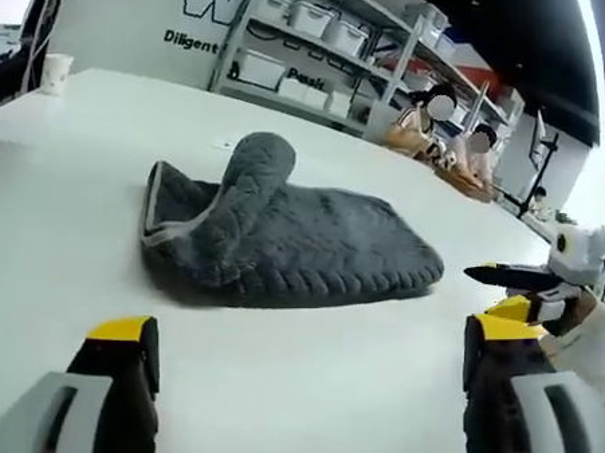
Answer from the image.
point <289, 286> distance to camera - 0.225 m
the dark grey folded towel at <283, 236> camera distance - 0.262 m
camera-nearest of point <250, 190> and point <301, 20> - point <250, 190>
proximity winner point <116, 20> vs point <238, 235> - point <238, 235>
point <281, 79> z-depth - 2.235 m
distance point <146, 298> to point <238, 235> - 0.087 m
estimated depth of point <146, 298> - 0.177 m
